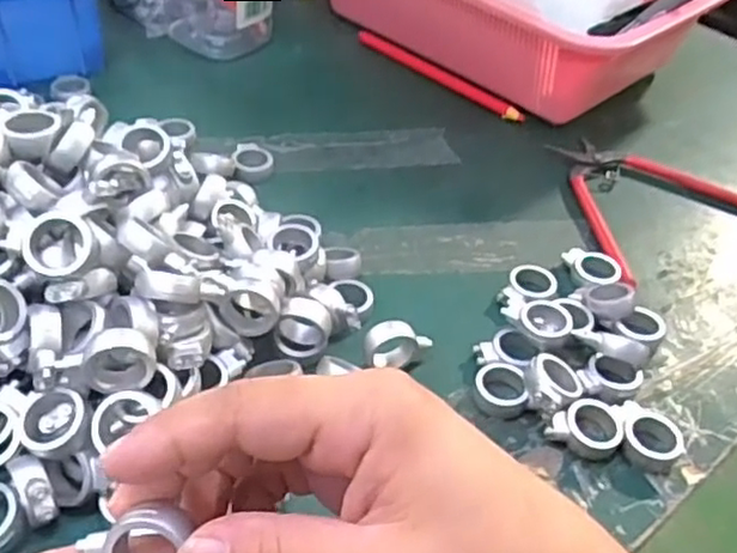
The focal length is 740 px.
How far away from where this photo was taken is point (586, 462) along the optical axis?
320 mm

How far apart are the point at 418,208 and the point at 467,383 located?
0.449 ft

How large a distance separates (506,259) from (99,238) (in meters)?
0.223

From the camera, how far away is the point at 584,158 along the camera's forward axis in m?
0.490

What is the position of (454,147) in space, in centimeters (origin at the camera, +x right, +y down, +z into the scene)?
(5.8, -8.6, 49.7)

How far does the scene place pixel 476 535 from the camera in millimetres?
183

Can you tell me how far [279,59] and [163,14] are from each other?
0.100 m

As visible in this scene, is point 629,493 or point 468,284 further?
point 468,284

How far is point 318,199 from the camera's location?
0.445 metres

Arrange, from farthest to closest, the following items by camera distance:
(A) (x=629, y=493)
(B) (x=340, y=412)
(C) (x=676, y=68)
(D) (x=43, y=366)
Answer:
(C) (x=676, y=68) > (A) (x=629, y=493) > (D) (x=43, y=366) > (B) (x=340, y=412)

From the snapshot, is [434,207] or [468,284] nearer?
[468,284]

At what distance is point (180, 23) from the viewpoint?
582 millimetres

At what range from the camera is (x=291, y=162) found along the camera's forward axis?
467 millimetres

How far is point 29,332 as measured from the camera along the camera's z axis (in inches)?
10.84

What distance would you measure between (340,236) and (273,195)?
52 millimetres

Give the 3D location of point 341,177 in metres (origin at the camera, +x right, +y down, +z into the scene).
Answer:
(-0.017, -0.062, 0.463)

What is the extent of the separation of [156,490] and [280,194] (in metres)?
0.261

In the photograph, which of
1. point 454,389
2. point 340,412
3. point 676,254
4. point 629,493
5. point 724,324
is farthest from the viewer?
point 676,254

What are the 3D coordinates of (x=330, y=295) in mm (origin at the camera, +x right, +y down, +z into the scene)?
(-18, 9, 352)

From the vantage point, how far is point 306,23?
0.618 metres

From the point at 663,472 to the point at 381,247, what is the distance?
18.5 centimetres

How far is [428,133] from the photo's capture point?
505 millimetres

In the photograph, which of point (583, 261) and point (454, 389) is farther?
point (583, 261)
